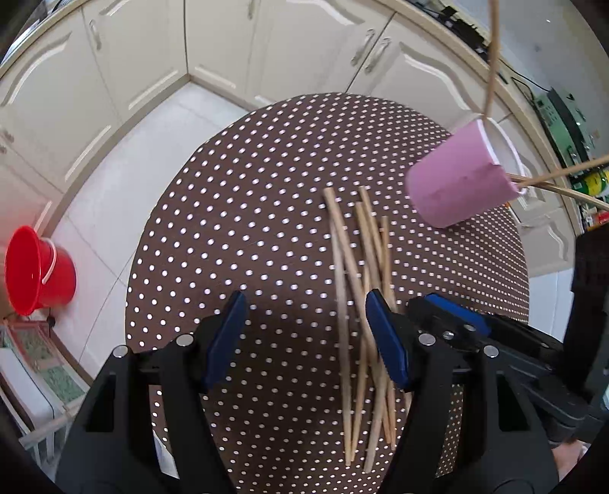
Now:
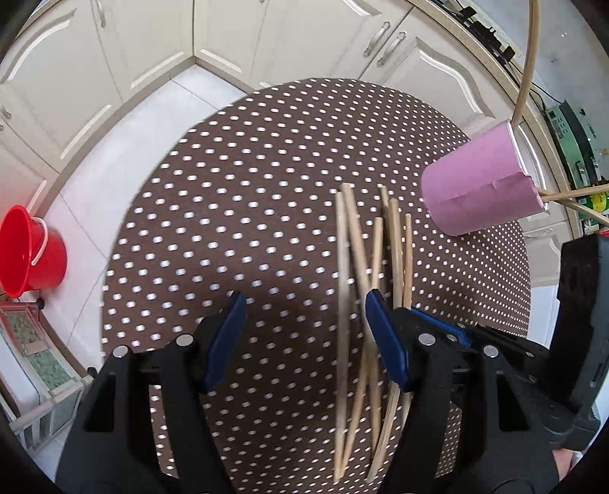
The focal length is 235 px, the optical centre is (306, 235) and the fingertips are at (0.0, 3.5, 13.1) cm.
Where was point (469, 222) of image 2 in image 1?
[451, 213]
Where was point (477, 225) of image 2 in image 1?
[460, 216]
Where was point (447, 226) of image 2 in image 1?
[433, 219]
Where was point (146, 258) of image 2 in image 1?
[161, 275]
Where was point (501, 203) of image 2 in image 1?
[476, 192]
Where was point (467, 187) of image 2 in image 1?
[443, 181]
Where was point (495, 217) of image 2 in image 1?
[472, 206]
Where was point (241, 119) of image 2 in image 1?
[242, 137]
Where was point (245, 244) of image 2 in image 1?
[247, 258]
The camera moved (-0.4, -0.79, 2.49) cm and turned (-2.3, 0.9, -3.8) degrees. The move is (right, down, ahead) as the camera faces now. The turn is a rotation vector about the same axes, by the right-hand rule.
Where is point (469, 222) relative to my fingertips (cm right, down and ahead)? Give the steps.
Same point in image 1: (451, 213)
Lens distortion: too large to triangulate
Estimated depth: about 16.8 cm
Right of the camera: about 14.1 cm
Down from the camera: about -1.1 cm
From the fingertips = (right, down, depth) - fingertips = (14.1, -1.1, 16.8) - (0.0, 3.5, 13.1) = (14.1, -4.6, 3.7) cm
Between the fingers? no
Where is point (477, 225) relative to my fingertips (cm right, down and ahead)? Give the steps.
Same point in image 1: (460, 216)
Lens distortion: too large to triangulate
Estimated depth: about 16.6 cm
Right of the camera: about 15.0 cm
Down from the camera: about -0.8 cm
From the fingertips = (right, down, depth) - fingertips = (15.0, -0.8, 16.6) - (0.0, 3.5, 13.1) = (15.0, -4.3, 3.5) cm
Between the fingers? no
